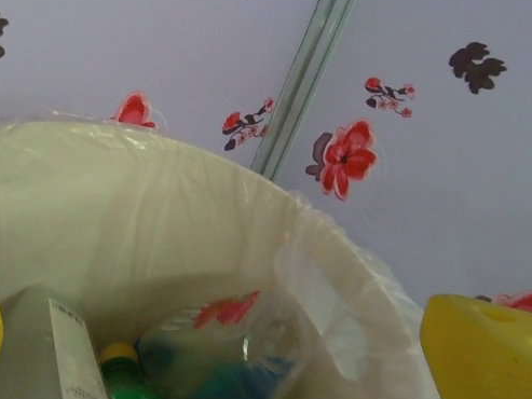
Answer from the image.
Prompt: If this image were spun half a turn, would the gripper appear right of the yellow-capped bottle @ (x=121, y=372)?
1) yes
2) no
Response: 2

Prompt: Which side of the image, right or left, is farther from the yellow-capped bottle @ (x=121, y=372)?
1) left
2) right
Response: 2

